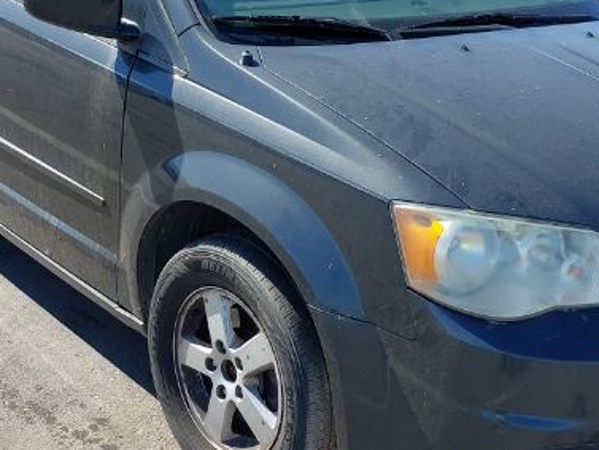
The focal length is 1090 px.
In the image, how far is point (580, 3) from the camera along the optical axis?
392cm

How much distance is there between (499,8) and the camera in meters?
3.64

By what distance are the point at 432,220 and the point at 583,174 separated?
0.42 m

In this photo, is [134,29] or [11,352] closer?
[134,29]

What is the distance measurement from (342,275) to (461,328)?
32cm

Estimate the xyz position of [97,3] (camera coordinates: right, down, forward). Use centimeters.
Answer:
(-57, -63, 307)

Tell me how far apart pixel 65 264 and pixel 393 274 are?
1548 millimetres

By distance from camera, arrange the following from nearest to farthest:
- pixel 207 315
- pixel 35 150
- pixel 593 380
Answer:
pixel 593 380, pixel 207 315, pixel 35 150

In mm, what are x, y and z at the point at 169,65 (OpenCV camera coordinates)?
(-372, -453, 3093)

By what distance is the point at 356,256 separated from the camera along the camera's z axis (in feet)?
8.51

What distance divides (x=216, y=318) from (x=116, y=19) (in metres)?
0.91

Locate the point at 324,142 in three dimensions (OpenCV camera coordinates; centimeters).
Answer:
(6, -20, 269)

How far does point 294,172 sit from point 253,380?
0.63m

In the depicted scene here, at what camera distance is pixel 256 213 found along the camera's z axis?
2778 millimetres

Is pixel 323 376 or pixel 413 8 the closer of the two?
pixel 323 376

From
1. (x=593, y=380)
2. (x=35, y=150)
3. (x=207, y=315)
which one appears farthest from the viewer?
(x=35, y=150)

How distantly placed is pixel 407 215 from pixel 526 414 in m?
0.51

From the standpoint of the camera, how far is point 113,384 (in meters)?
3.79

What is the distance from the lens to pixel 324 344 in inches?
106

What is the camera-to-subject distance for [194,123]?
2.99 m

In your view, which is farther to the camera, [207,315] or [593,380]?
[207,315]

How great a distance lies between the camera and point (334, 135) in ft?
8.80

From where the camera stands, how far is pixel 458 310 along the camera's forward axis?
2489mm
